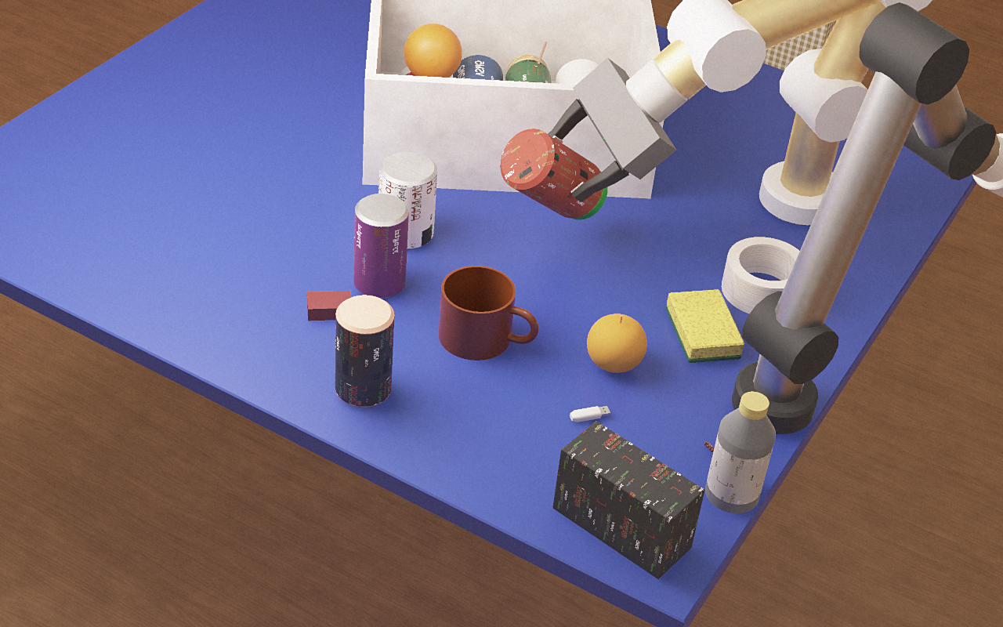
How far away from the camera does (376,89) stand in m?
2.077

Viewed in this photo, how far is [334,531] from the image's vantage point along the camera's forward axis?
269.0 centimetres

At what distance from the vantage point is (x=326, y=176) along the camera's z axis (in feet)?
7.164

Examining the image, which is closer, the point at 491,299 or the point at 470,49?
the point at 491,299

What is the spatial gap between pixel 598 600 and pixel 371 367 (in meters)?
0.967

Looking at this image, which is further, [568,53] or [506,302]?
[568,53]

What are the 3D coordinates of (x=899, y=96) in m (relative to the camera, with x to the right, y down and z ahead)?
(0.410, -0.223, 1.628)

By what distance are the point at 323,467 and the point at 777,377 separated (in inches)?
46.34

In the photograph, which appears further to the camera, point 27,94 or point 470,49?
point 27,94

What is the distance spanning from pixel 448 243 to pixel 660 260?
0.282m

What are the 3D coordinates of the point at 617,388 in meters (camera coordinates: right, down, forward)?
(0.139, 0.090, 1.903)

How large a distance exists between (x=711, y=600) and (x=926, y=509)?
47.4cm

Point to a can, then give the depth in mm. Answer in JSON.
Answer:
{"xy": [414, 190], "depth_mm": 2008}

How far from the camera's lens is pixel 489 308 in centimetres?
197.7

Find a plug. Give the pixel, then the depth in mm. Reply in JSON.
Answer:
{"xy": [589, 414], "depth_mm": 1851}

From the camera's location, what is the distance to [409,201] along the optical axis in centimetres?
201.8

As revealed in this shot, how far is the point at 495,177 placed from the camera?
217.4 cm

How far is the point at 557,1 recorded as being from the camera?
2.321 m

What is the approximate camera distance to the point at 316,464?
2.806 m
